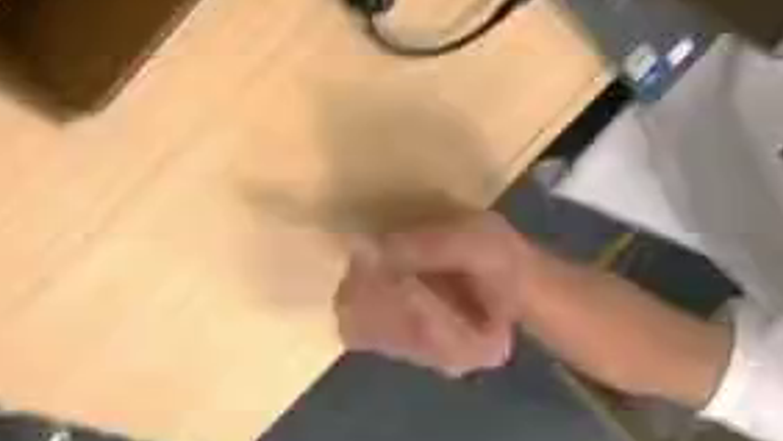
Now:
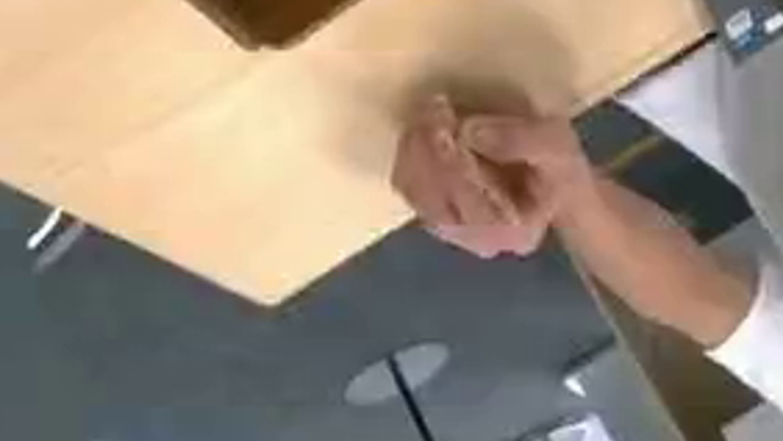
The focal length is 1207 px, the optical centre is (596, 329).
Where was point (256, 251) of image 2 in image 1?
[200, 405]
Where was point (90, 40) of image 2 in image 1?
out of view
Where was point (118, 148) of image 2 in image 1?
[15, 318]
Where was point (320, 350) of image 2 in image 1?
out of view
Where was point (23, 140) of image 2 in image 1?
out of view
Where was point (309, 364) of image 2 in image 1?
out of view
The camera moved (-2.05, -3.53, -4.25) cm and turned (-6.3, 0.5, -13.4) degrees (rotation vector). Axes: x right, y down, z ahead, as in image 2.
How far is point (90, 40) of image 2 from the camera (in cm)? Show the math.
Match in image 1: out of view, so can't triangulate
Depth by eye ≈ 48.4 cm
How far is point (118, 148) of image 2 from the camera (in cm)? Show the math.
Match in image 1: (15, 318)
Lens distortion: small
With the camera's turn undone = (15, 318) rotated by (6.3, -0.5, 13.4) degrees = (29, 47)
Parallax in y = 47 - 148 = -101 px
Pixels from centre = 47 - 329 = -282 px
Depth = (focal length × move down - pixels from centre × move ahead) / parallax = (1207 × (-3.53) - (-282) × (-4.25)) / (-101) = (-4260.71 - 1198.5) / (-101) = -5459.21 / (-101) = 54.1 cm
